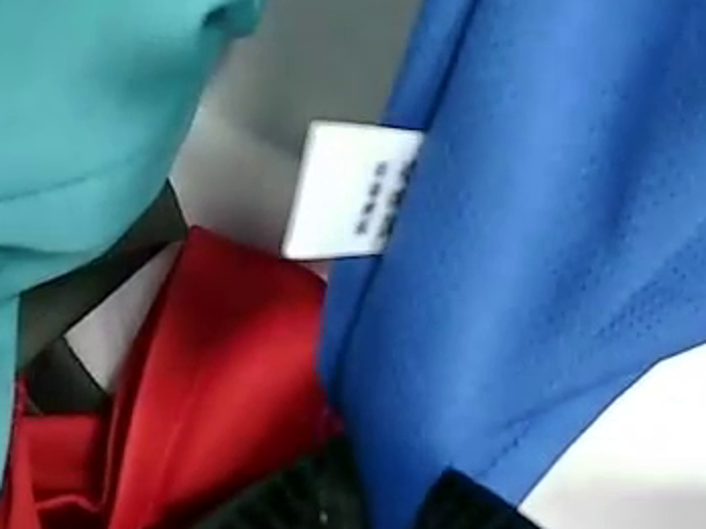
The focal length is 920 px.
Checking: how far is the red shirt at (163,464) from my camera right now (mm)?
177 mm
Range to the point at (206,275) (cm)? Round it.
17 cm
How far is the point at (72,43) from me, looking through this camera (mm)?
147 mm
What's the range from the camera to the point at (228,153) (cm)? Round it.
17 cm
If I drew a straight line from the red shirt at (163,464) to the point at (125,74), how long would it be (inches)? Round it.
3 in
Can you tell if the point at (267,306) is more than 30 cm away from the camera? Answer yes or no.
no
